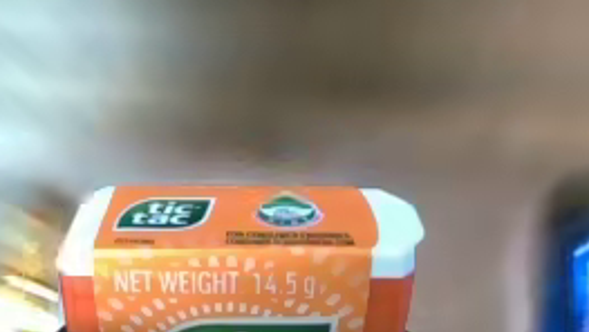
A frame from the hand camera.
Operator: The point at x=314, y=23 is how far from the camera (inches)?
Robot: 7.5 in
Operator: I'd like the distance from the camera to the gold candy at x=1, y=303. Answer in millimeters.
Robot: 187 mm
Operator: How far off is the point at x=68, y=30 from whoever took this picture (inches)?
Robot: 7.0 in
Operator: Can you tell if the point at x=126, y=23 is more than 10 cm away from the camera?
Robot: yes
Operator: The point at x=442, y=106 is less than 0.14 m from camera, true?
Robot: no
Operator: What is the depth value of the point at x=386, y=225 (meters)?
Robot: 0.078 m
